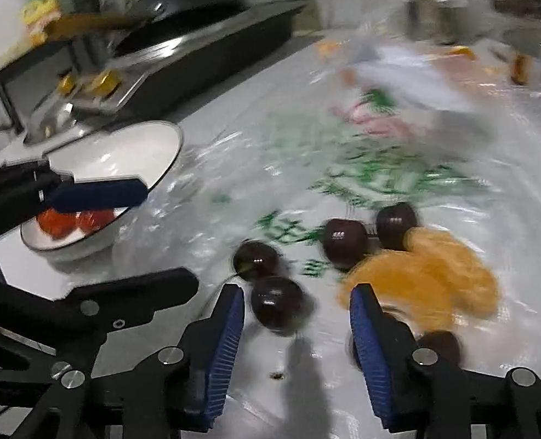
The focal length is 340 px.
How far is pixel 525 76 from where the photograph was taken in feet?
0.772

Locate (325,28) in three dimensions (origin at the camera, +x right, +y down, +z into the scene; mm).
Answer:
(112, -405, 625)

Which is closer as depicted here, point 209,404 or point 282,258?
point 209,404

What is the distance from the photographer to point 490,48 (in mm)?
394

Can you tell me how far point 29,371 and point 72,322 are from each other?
26mm

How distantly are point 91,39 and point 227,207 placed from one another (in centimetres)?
114.0

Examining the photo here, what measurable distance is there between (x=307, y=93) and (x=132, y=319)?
18.4cm

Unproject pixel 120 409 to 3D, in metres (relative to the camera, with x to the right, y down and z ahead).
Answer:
(-0.036, 0.045, 0.066)

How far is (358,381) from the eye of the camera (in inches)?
5.46

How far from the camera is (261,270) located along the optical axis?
18.0 cm

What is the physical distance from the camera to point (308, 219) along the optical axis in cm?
22.4

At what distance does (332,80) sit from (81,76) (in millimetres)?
531

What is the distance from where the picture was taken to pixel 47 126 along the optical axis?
2.009 feet

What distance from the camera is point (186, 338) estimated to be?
0.297 ft

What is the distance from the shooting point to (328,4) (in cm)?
58.0

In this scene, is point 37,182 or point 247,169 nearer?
point 37,182

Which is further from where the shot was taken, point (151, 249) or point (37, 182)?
point (151, 249)
